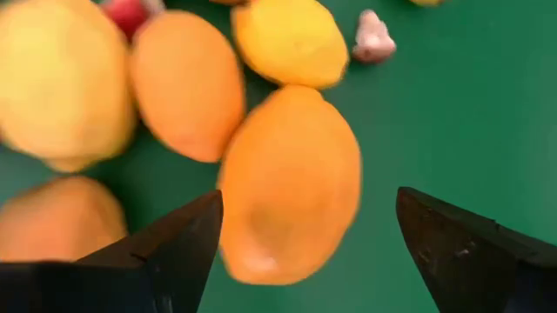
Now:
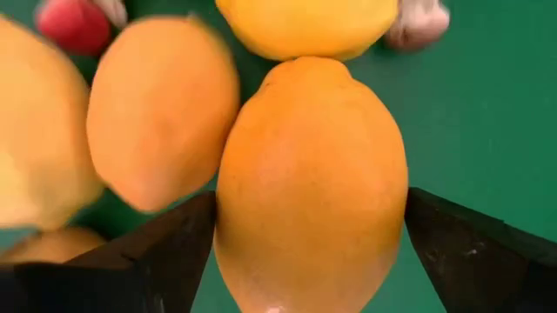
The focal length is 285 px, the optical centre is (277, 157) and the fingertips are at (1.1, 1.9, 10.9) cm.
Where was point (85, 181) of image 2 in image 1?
[115, 135]
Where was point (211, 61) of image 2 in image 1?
[228, 62]
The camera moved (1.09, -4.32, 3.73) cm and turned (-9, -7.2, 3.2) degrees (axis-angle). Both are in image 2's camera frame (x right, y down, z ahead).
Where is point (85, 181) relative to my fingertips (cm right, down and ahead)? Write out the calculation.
In image 1: (115, 135)
Lens distortion: small
With the camera's turn undone = (115, 135) rotated by (9, 7.2, -3.2) degrees = (154, 100)
Disparity in y = 100 − 181 = -81 px
Pixels from centre = 100 − 157 = -57 px
Depth = (focal length × move down − pixels from centre × move ahead) / disparity = (285 × (-4.32) − (-57) × 3.73) / (-81) = (-1231.2 − (-212.61)) / (-81) = -1018.59 / (-81) = 12.6 cm
Right of the camera = (x − centre x) × depth / focal length = (85 − 277) × 12.6 / 285 = -8.5 cm
Down from the camera = (y − centre y) × depth / focal length = (181 − 157) × 12.6 / 285 = 1.1 cm
Offset = (right, down, depth) − fingertips = (-8.5, 1.1, 12.6) − (1.1, 1.9, 10.9) = (-9.6, -0.8, 1.7) cm
Would closing now pinch that exact spot? no
